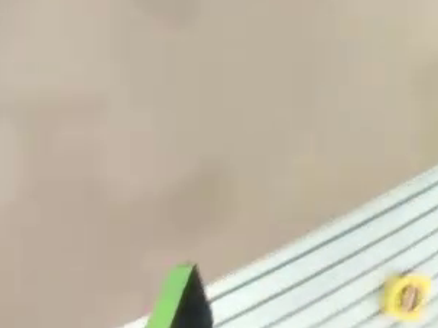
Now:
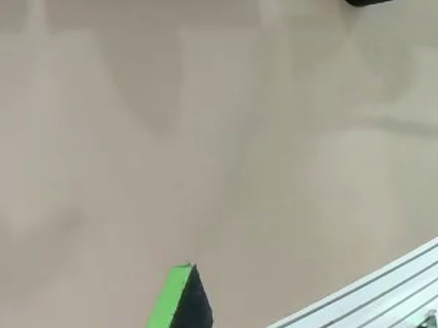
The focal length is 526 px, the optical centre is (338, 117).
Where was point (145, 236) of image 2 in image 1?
[174, 133]
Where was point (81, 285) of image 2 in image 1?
[108, 195]
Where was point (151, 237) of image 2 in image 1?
[181, 134]
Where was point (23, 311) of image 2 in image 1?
[49, 229]
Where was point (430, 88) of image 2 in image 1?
out of view
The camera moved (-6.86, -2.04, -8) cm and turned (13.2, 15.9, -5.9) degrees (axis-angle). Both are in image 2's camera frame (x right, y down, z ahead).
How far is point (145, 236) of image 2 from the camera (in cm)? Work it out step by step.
In image 1: (174, 133)
Lens distortion: too large to triangulate
Depth ≈ 40.3 cm
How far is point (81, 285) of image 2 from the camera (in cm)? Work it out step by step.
In image 1: (108, 195)
Lens distortion: too large to triangulate
Depth ≈ 35.8 cm
